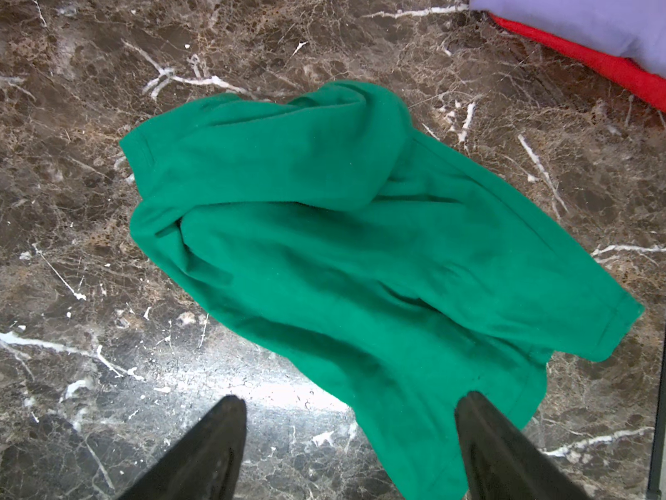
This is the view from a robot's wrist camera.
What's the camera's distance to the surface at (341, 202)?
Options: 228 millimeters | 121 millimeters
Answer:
228 millimeters
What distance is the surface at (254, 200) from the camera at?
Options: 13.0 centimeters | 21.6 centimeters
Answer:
21.6 centimeters
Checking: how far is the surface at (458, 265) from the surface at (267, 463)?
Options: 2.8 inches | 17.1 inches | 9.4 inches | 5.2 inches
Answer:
9.4 inches
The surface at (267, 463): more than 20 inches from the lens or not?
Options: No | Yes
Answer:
No
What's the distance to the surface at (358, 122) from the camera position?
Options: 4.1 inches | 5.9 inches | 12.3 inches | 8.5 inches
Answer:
8.5 inches
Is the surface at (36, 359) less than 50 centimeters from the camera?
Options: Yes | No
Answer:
Yes
